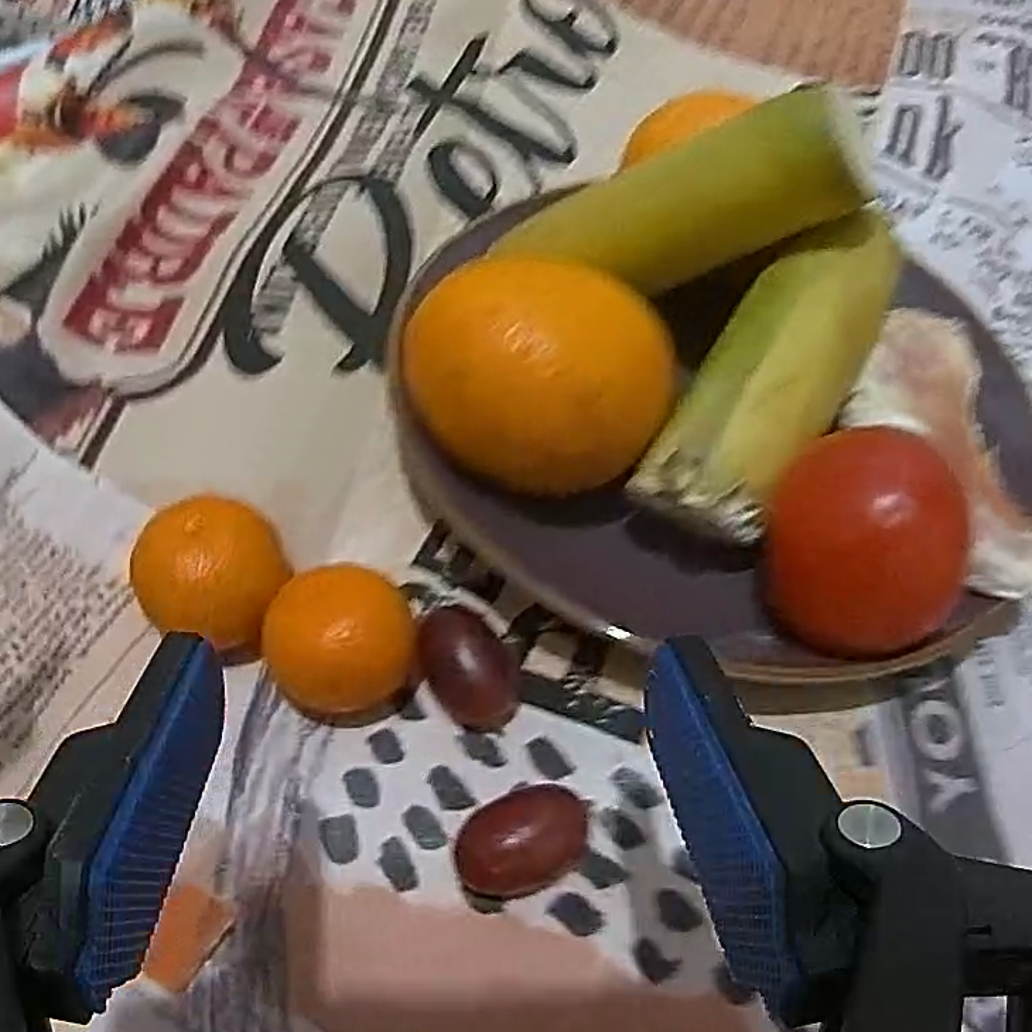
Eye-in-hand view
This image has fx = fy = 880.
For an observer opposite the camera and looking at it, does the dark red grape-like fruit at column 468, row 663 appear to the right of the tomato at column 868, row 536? Yes.
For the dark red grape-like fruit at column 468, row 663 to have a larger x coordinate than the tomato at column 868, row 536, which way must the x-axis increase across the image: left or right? Left.
